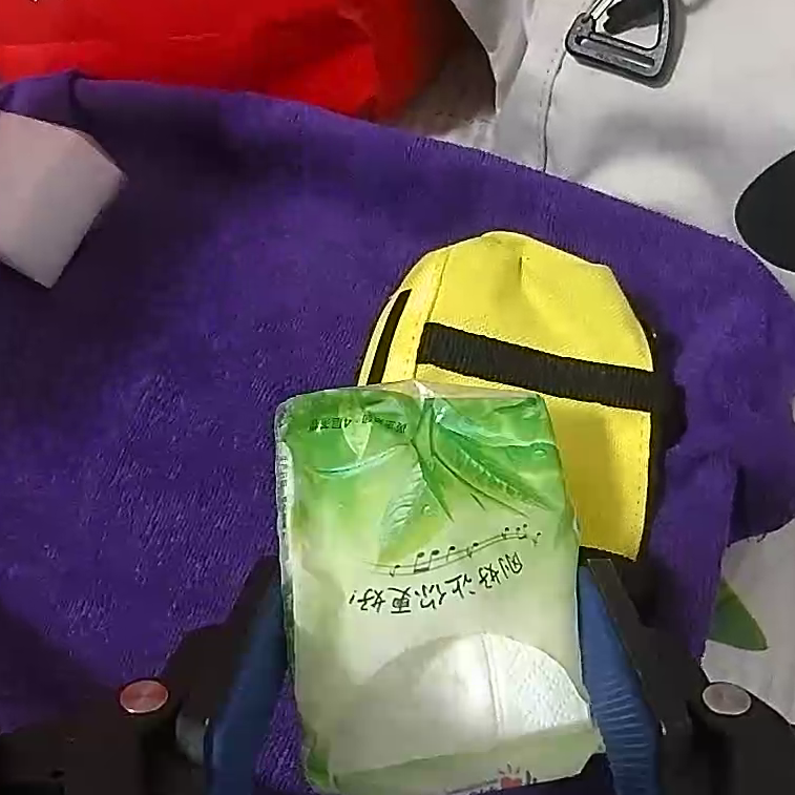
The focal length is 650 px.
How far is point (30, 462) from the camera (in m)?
0.17
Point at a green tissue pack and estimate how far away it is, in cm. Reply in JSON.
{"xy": [430, 535], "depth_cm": 10.9}
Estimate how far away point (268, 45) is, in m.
0.21
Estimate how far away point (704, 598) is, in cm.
12.5
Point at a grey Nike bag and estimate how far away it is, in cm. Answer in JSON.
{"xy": [733, 18], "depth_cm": 14.1}
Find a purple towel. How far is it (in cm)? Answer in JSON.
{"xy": [56, 497], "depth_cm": 16.5}
